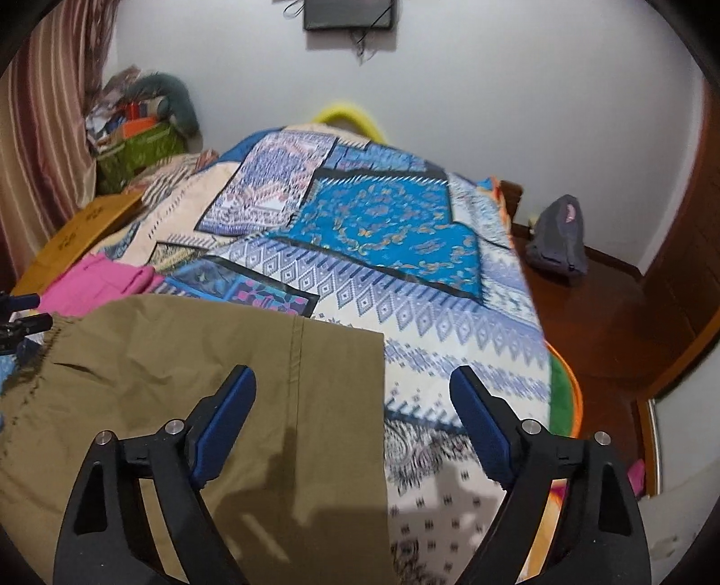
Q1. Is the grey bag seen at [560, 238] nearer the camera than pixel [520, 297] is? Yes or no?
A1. No.

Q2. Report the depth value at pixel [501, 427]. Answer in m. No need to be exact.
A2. 0.07m.

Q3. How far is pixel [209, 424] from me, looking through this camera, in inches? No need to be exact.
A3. 3in.

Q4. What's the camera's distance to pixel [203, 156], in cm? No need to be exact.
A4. 89cm.

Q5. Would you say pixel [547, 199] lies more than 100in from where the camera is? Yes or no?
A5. No.

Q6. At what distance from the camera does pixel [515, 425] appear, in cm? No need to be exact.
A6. 7cm.

